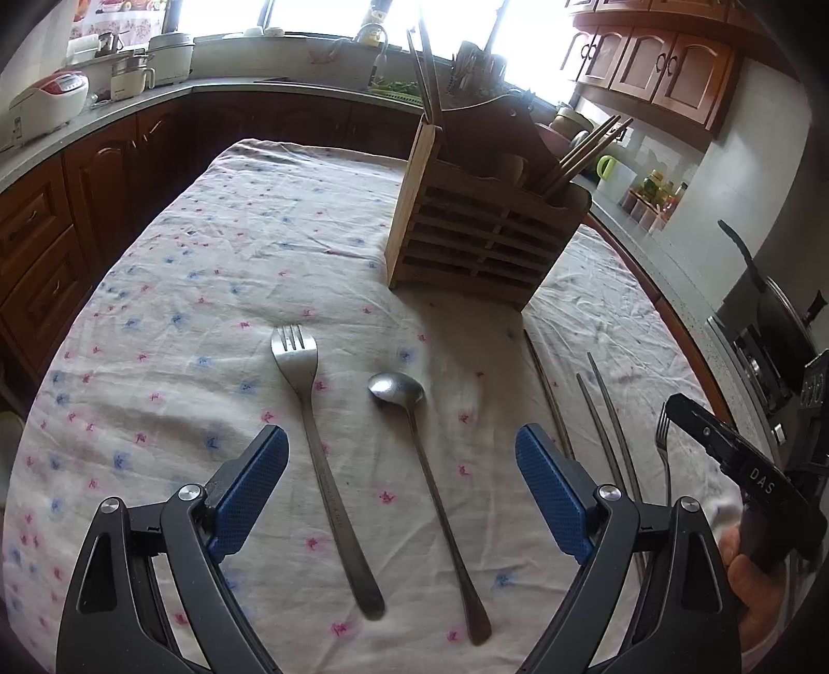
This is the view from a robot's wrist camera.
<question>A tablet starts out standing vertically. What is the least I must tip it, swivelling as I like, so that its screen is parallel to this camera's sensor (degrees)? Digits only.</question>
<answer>44</answer>
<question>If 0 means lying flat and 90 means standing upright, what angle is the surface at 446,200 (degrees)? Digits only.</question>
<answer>89</answer>
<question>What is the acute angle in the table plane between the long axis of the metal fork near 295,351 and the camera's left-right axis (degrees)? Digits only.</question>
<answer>69</answer>
